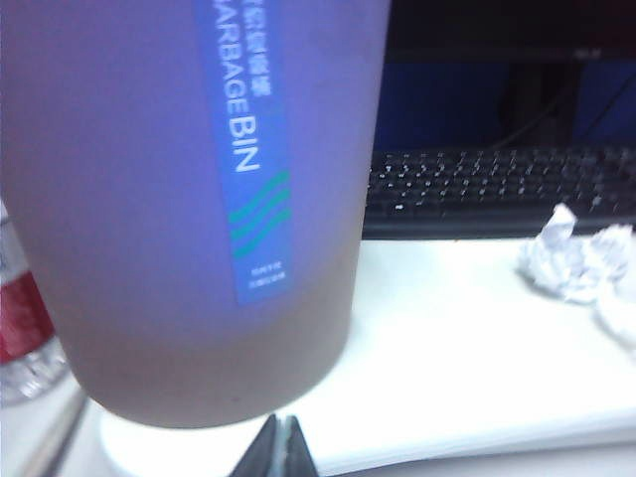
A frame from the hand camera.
**Question:** Tell me the distance between the bin at <180, 199> and the spot at pixel <335, 402>.
**Answer:** approximately 14.1 centimetres

**Question:** Is the spot at pixel <335, 402> farther from the camera than the spot at pixel <246, 204>, or is it the other way around?
**Answer:** the spot at pixel <335, 402>

**Question:** What's the front-to-back distance from the spot at pixel <75, 160> to the spot at pixel <266, 233>, relative to the camera?
**Answer:** approximately 2.8 centimetres

**Question:** Give the depth of the bin at <180, 199> relative to the camera.
**Answer:** approximately 15.5 centimetres

